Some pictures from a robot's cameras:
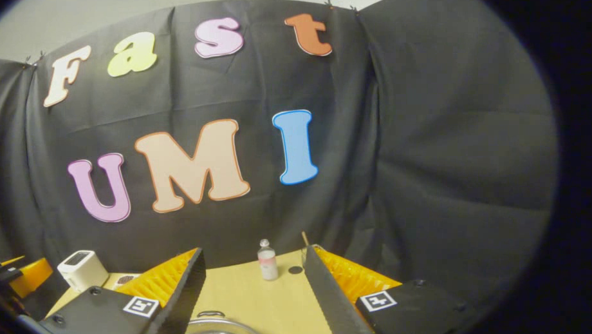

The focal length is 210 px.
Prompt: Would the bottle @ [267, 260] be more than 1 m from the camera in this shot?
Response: no

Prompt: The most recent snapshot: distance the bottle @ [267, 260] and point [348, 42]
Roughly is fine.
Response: Just about 1.08 m.

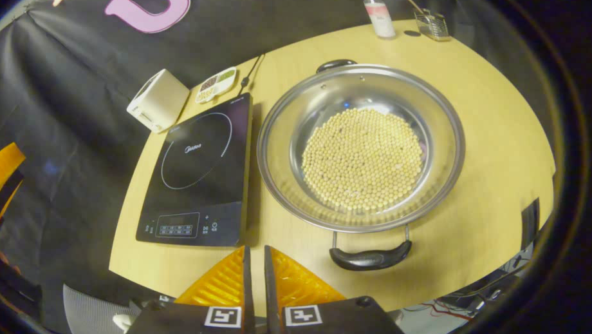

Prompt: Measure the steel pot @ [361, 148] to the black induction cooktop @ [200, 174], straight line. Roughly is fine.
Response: Somewhere around 0.28 m.

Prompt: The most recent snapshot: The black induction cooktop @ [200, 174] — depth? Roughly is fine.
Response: Looks like 0.34 m.

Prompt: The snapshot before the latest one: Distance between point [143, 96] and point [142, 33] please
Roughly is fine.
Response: It comes to 0.33 m.

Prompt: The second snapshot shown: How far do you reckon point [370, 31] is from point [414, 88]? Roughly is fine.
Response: I'd say 0.43 m.

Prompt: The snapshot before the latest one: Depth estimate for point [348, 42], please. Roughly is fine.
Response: I'd estimate 0.79 m.

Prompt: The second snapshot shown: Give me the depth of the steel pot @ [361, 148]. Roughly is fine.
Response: It's roughly 0.30 m from the lens.

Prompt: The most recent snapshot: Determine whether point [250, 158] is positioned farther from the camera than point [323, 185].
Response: yes

